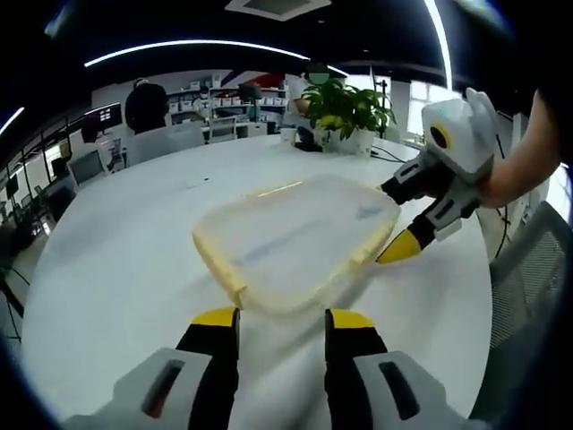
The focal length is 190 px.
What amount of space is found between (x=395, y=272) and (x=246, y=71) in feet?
21.799

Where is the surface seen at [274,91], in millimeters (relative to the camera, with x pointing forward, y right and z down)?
(5010, -294, -4153)

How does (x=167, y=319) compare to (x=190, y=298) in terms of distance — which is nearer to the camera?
(x=167, y=319)

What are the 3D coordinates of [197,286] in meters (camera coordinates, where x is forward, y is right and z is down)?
(0.166, -0.085, 0.063)

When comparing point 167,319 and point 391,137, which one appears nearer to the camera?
point 167,319

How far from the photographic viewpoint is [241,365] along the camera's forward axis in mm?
106

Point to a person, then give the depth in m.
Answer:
(146, 105), 1.397 m

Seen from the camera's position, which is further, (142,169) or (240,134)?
(240,134)

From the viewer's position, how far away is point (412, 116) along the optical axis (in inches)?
151.99

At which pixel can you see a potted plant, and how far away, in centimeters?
(349, 109), 59.1 centimeters

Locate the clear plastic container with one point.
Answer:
(291, 240)

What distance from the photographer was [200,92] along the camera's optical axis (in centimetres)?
414.5

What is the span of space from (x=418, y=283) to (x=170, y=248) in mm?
304

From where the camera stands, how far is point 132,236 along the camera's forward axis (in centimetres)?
22.9

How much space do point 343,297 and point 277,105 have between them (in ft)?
19.399

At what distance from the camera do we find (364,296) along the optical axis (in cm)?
15.9

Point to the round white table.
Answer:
(116, 261)

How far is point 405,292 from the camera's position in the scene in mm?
158

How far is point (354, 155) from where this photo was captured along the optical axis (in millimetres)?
695

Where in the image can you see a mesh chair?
[528, 288]

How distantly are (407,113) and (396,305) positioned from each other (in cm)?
609.8

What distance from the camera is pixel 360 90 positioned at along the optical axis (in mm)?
564
